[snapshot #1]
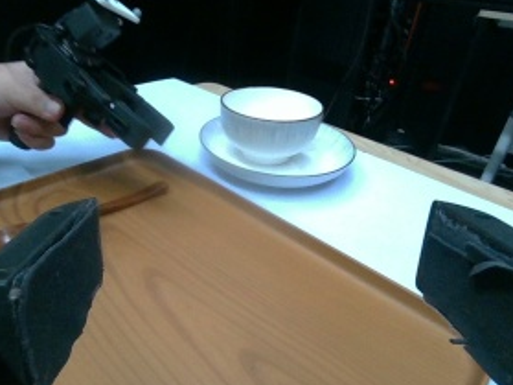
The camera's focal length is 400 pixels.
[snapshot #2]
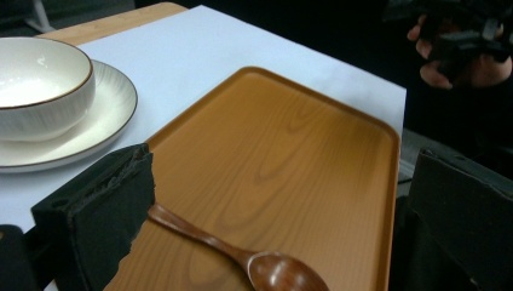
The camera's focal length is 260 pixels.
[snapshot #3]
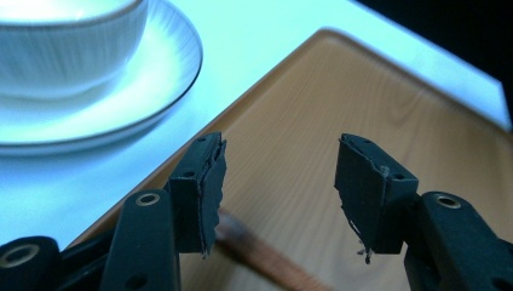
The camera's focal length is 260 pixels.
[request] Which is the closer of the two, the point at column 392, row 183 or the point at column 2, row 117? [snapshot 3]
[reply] point at column 392, row 183
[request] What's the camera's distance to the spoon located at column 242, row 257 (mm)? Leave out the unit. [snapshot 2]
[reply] 212
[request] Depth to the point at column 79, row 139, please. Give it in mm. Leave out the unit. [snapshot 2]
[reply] 268
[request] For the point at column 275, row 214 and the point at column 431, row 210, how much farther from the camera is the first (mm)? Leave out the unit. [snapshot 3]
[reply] 92
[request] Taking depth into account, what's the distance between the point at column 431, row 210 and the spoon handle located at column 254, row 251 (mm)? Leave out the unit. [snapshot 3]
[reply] 95
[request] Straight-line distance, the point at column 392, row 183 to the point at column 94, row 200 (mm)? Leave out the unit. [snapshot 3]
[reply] 136
